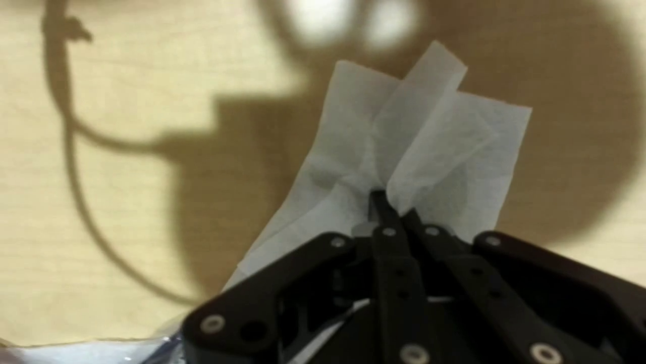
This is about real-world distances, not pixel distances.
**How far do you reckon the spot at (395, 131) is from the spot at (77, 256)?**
about 177 millimeters

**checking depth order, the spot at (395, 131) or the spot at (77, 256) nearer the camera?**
the spot at (395, 131)

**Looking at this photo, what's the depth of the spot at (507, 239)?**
about 120 millimeters

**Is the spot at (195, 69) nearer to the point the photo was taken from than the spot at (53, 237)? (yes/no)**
yes

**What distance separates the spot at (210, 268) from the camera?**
about 195 millimeters

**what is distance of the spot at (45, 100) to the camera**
about 169 millimeters

